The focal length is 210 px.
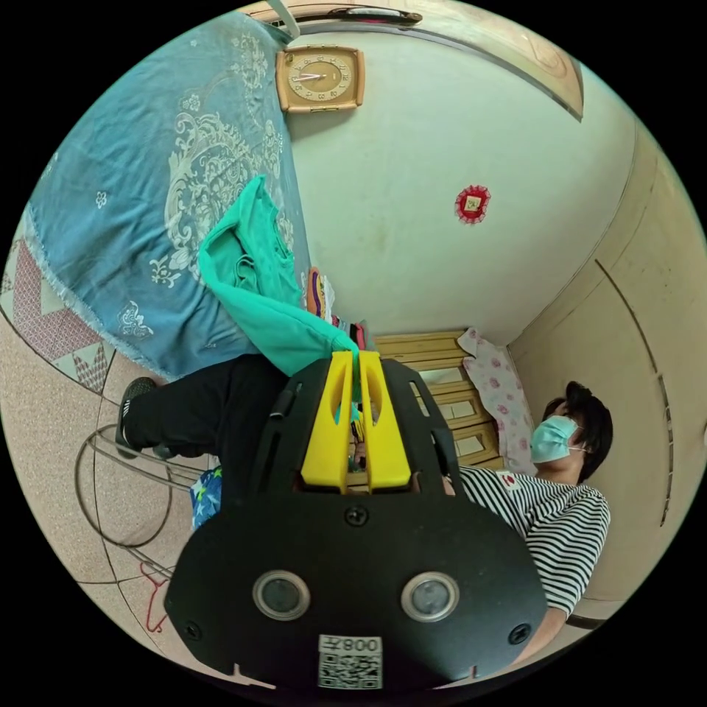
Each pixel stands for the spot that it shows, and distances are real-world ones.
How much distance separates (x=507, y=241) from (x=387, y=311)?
59.50 inches

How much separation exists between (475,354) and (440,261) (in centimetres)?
142.5

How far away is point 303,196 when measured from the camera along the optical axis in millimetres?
1115

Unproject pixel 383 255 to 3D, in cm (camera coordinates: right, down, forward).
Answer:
(23.4, -88.6, 166.1)

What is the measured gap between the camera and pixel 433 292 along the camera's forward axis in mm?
2107

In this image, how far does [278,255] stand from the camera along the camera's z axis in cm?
70.2

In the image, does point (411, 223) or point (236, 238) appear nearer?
point (236, 238)

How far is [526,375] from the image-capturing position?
2955 millimetres

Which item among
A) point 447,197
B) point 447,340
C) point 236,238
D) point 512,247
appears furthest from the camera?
point 447,340

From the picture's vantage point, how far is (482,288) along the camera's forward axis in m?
2.056

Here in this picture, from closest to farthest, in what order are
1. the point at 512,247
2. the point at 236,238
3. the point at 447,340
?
the point at 236,238, the point at 512,247, the point at 447,340

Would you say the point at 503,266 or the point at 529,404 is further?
the point at 529,404

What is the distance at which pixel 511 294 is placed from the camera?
7.116ft

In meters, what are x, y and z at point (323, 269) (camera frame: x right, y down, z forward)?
(-0.292, -0.790, 1.728)

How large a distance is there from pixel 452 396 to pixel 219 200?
266.1 centimetres

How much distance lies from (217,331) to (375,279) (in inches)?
67.57

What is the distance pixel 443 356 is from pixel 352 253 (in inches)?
68.79

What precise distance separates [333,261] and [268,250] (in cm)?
118.0

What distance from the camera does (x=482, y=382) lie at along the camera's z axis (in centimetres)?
233.2

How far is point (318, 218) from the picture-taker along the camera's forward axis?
1.286 metres

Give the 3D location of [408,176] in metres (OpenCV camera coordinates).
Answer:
(0.349, -1.220, 1.041)

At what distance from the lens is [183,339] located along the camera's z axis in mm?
373
